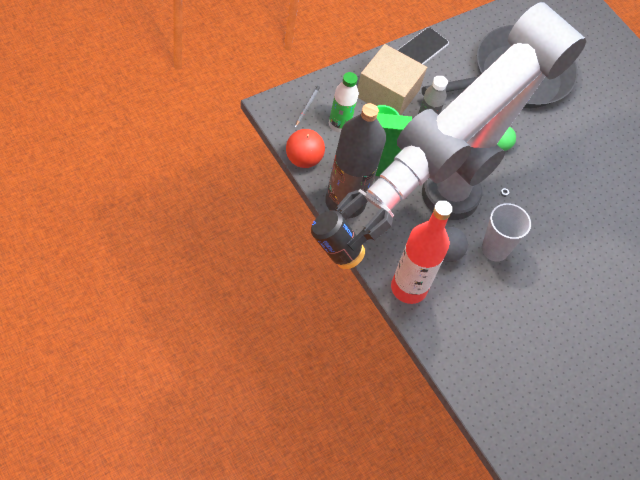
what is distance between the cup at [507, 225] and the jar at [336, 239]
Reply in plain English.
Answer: The distance is about 0.44 m.
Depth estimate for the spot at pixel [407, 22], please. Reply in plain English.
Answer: Estimated at 3.46 m.
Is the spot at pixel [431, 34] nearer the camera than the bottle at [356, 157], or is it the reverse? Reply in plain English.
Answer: The bottle at [356, 157], by the look of it.
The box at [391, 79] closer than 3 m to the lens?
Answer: Yes
